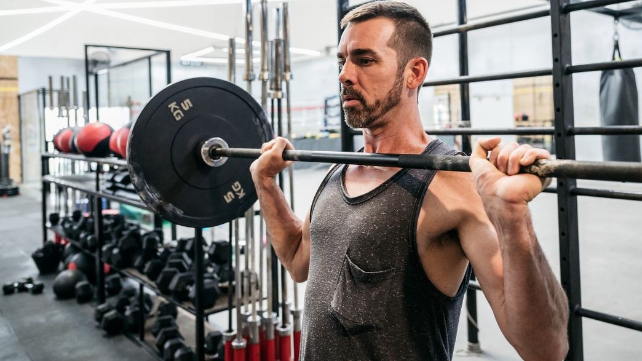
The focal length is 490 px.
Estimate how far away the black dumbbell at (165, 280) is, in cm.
281.8
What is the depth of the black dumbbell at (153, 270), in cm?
305.7
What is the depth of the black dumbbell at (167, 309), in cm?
319.9
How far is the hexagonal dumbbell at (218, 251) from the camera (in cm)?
346.7
